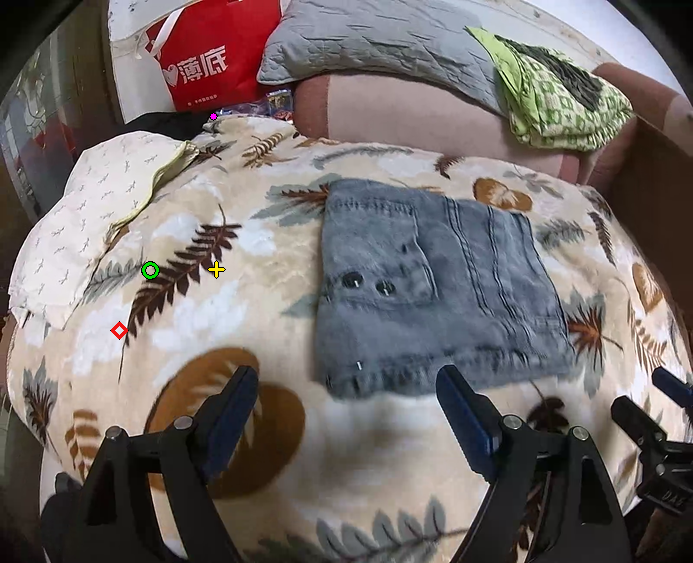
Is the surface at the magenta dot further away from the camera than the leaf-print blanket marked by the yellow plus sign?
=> Yes
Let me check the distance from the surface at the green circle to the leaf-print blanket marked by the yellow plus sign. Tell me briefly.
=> Straight line: 7.2 cm.
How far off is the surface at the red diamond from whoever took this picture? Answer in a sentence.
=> I'd say 19.0 cm.
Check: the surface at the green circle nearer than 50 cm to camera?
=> Yes
